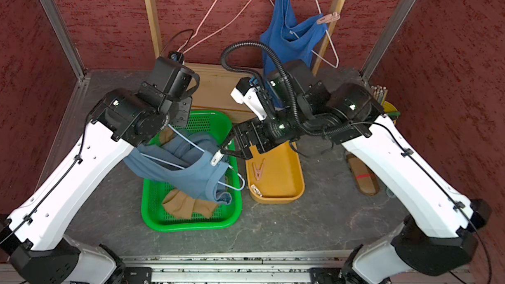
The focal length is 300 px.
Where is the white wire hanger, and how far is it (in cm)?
(336, 66), 74.4 cm
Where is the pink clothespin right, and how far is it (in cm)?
(329, 17), 72.7 cm
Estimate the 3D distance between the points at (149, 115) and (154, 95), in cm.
4.5
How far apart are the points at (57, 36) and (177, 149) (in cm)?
62.4
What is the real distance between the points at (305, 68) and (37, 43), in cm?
86.9
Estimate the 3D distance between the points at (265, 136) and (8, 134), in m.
0.715
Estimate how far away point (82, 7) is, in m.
1.035
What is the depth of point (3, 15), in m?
0.809
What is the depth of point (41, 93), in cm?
99.1
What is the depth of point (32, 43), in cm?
94.1
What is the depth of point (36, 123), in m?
0.948
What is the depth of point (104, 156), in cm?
41.9
